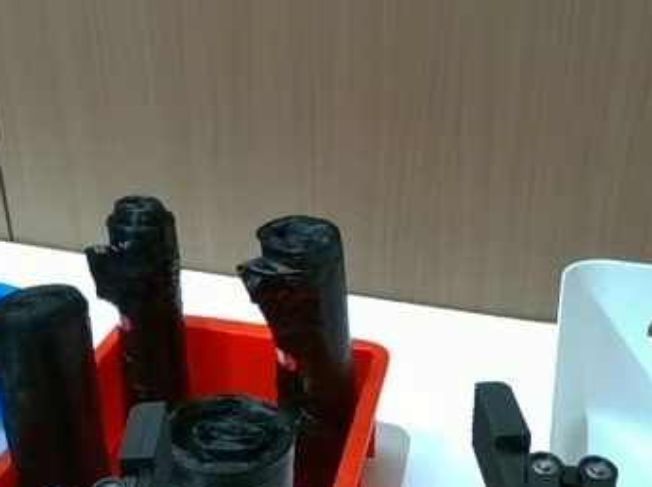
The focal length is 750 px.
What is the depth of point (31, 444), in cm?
32.9
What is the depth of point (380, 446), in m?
0.480
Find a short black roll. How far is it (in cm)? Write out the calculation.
Position in the image: (36, 331)
Opposite edges: (8, 443), (102, 432)
Size in the image = √((102 - 8)² + (443 - 432)²) = 95 px
Real size ≈ 4.1 cm
Depth = focal length · real size / size in the image = 750 · 4.1 / 95 = 32.4 cm
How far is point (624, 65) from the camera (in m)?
0.525
